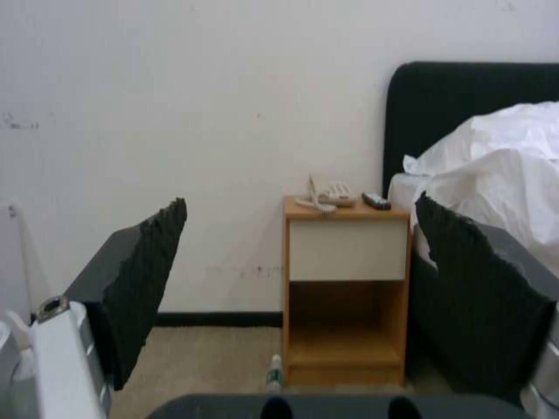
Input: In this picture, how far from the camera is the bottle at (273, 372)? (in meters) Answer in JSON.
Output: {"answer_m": 0.930}
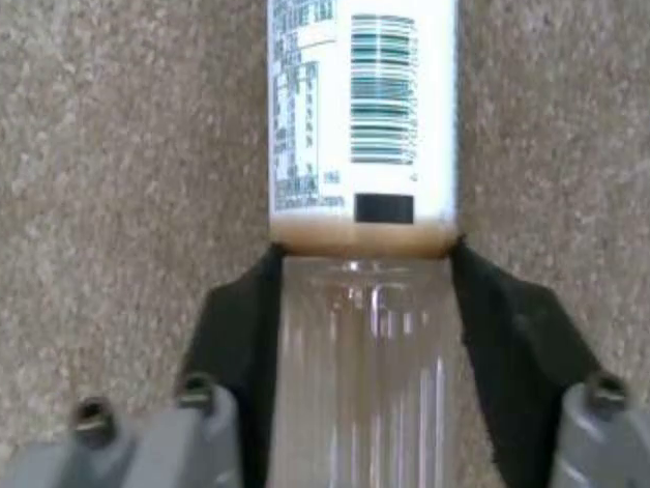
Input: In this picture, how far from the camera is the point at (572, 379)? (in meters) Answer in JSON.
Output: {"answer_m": 0.086}
